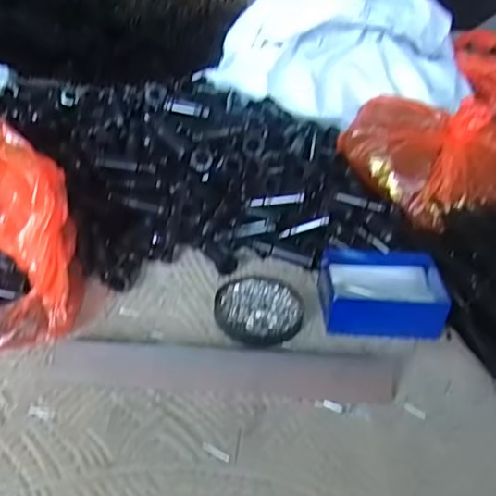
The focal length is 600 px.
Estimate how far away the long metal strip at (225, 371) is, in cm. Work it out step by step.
Edge pixels: (52, 362), (397, 380)
Physical size: about 29.4 cm
Size in pixels = sqrt((397 - 52)^2 + (380 - 362)^2) = 345 px
Distance from the camera = focal length * physical size / size in pixels = 600 * 29.4 / 345 = 51.1 cm
